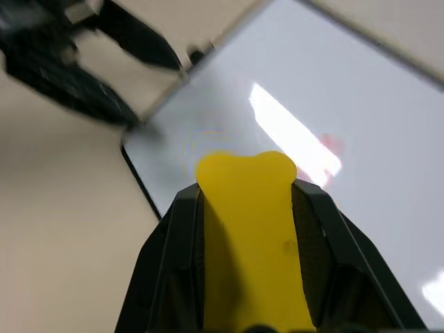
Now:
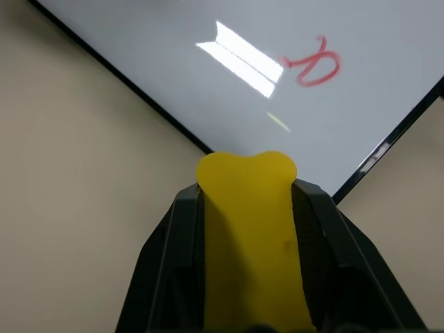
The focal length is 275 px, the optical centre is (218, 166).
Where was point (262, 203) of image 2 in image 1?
moved
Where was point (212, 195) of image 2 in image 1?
moved
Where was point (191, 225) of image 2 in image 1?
on the gripper
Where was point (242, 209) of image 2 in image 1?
moved
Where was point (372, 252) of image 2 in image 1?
on the gripper
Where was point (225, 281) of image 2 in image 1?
moved
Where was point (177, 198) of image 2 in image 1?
on the gripper
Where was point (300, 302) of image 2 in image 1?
on the gripper
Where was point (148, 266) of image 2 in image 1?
on the gripper
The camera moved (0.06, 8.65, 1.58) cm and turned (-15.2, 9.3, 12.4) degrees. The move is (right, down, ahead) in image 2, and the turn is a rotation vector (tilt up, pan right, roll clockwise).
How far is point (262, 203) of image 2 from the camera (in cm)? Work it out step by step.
Match in image 1: it moved, so can't triangulate
Estimated depth ≈ 9.0 cm
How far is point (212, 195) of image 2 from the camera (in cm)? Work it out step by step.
Match in image 1: it moved, so can't triangulate
Estimated depth ≈ 9.1 cm
